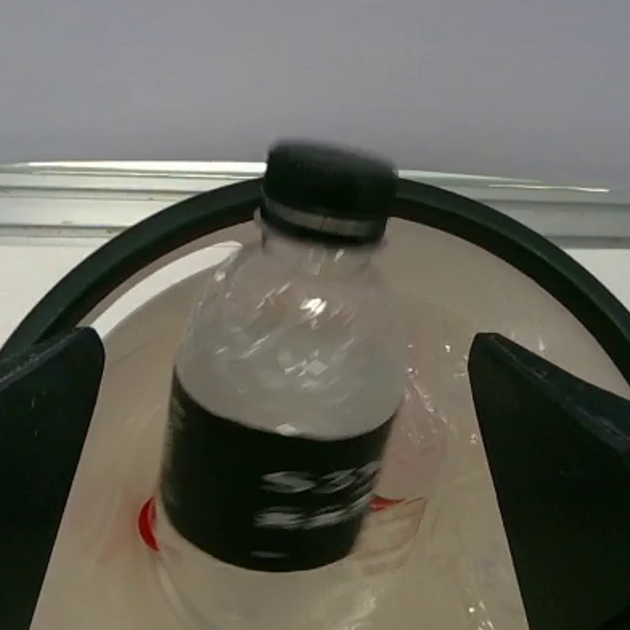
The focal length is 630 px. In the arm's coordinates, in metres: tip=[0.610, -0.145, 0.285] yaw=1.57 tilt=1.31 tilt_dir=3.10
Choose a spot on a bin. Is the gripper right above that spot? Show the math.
Bin: pixel (531, 254)
Where the gripper would land: (231, 468)
Offset right in the picture ≈ 0.066 m
Offset up in the picture ≈ 0.028 m
Picture right, in the arm's axes = (cos(yaw), sin(yaw)) = (cos(1.57), sin(1.57)) = (0.001, 1.000)
Picture up, in the arm's axes = (-sin(yaw), cos(yaw)) = (-1.000, 0.001)
Move = offset right × picture right + offset up × picture up = 0.066 × (0.001, 1.000) + 0.028 × (-1.000, 0.001) = (-0.028, 0.066) m
New position = tip + move = (0.610, -0.145) + (-0.028, 0.066) = (0.582, -0.079) m
Length of the move = √((-0.028)² + 0.066²) = 0.072 m
Lined up (within 0.02 m)? 0.072 ≥ 0.02, so no
